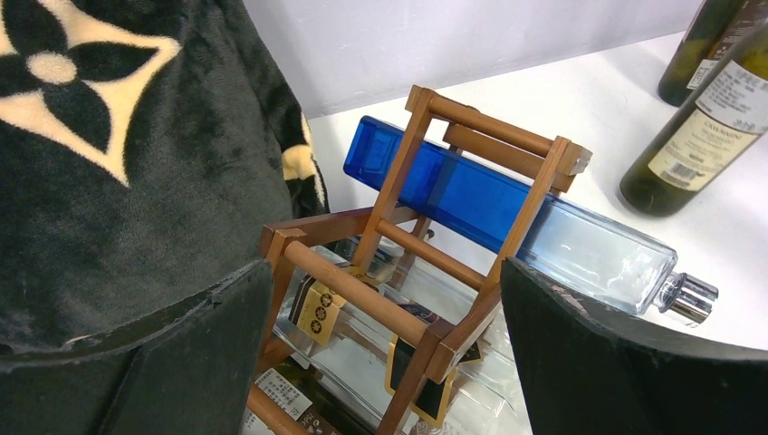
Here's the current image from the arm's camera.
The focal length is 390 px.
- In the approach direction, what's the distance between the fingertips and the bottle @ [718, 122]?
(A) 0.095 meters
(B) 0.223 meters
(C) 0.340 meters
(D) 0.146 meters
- (B) 0.223 meters
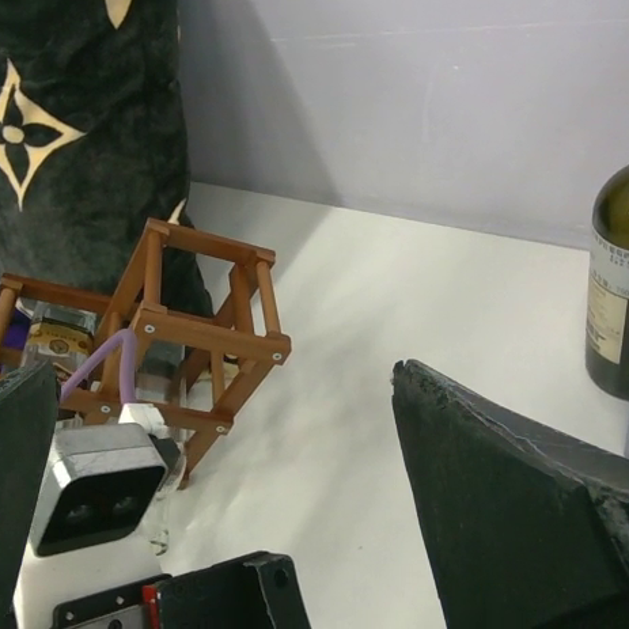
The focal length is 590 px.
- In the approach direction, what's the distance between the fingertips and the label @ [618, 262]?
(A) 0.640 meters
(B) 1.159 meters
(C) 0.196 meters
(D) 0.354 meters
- (C) 0.196 meters
